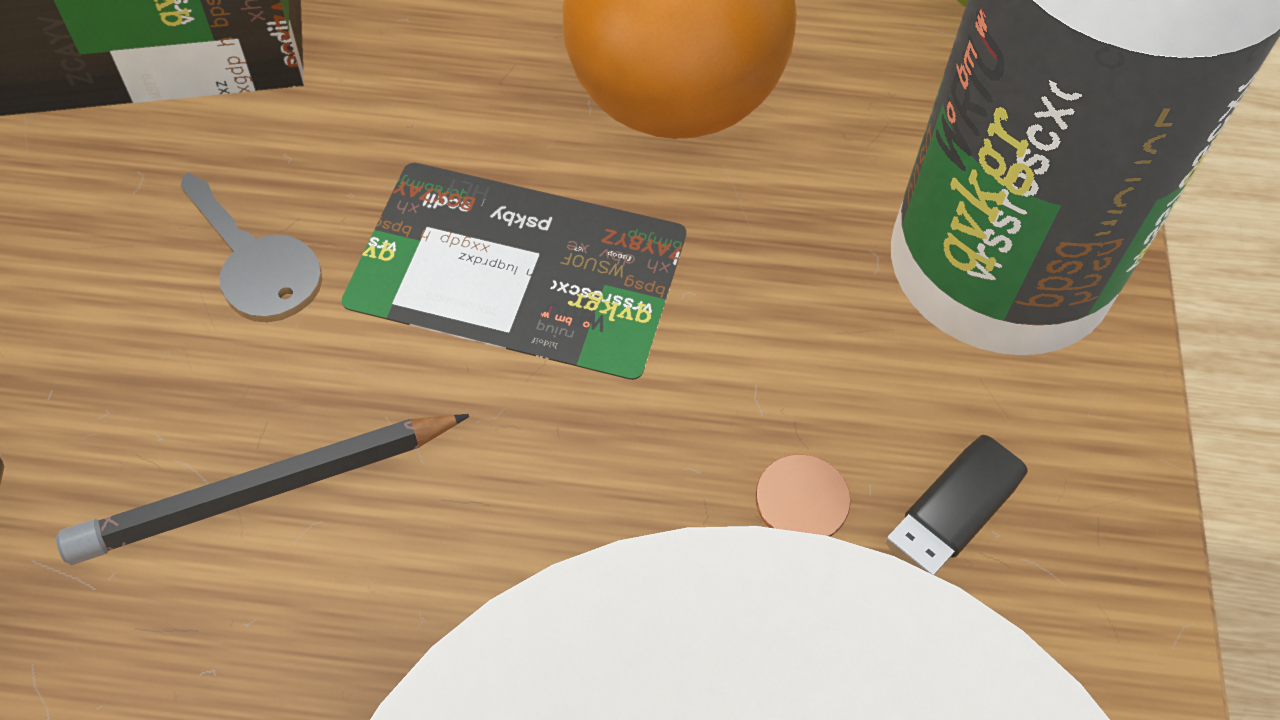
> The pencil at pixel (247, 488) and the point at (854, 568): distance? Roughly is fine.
Around 15 cm
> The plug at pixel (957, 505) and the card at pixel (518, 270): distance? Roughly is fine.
Around 13 cm
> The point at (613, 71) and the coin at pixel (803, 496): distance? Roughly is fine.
Around 12 cm
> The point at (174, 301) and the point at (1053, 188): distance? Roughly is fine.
Around 23 cm
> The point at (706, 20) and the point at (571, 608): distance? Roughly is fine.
Around 16 cm
